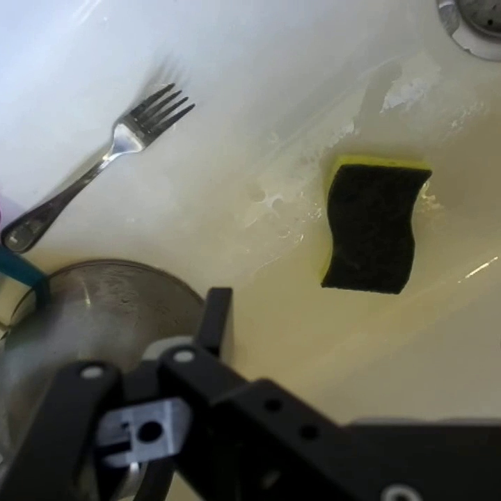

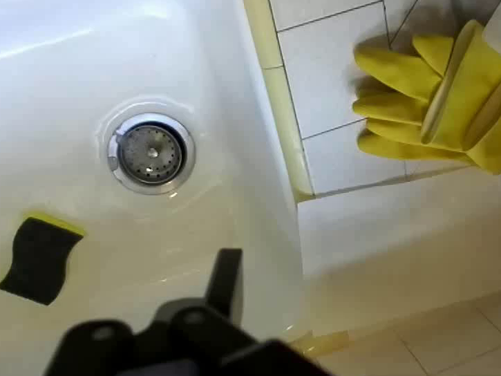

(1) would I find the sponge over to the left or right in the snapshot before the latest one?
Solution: right
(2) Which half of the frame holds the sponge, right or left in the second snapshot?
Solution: left
